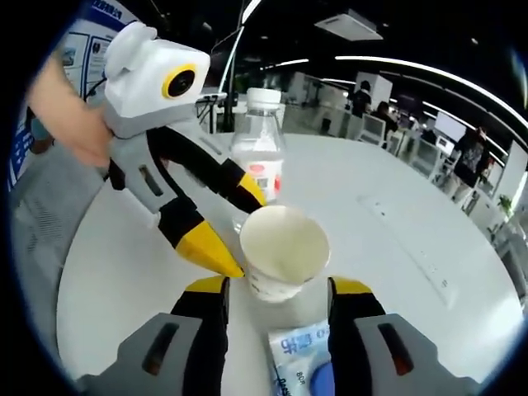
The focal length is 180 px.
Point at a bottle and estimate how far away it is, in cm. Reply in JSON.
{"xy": [260, 153], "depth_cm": 15.7}
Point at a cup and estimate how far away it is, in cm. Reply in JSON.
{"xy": [283, 252], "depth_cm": 12.4}
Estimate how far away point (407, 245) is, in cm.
24.5
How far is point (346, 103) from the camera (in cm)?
377.4
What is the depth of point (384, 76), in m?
2.854
